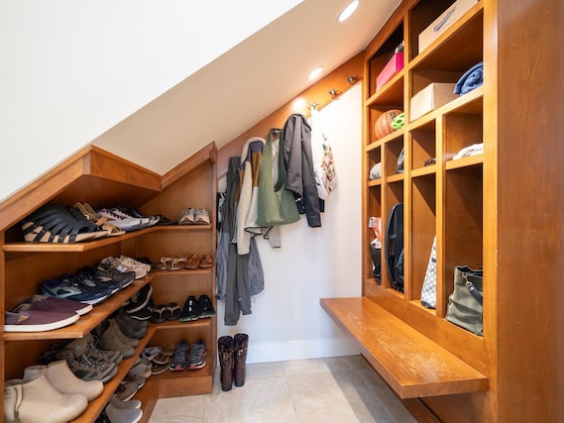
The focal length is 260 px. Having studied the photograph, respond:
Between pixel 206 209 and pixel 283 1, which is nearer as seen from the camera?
pixel 283 1

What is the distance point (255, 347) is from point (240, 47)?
2.06m

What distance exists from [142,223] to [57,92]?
838mm

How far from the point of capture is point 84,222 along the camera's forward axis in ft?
3.28

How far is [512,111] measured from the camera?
40.7 inches

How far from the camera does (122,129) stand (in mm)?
881

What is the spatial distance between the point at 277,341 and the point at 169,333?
843mm

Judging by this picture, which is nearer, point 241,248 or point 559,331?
point 559,331

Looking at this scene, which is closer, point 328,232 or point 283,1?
point 283,1

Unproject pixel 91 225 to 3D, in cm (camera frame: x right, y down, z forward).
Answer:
(-75, 6, 101)

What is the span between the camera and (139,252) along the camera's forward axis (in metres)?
2.01

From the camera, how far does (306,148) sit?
6.31ft

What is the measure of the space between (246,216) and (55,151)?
122 cm

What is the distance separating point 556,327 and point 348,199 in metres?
1.38

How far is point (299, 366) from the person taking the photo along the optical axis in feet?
6.80

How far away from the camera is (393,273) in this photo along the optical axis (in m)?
1.76

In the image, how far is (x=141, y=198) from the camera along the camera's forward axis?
1.85 m

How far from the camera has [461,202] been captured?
133 cm

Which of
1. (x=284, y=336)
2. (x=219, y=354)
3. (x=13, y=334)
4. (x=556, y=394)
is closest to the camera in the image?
(x=13, y=334)

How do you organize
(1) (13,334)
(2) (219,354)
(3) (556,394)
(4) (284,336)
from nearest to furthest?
(1) (13,334) → (3) (556,394) → (2) (219,354) → (4) (284,336)

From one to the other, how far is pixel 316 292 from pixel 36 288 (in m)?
1.79

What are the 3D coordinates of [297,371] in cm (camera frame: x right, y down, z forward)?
(12, 121, 199)

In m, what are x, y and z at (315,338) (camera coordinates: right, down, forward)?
(0.28, 1.06, 2.21)
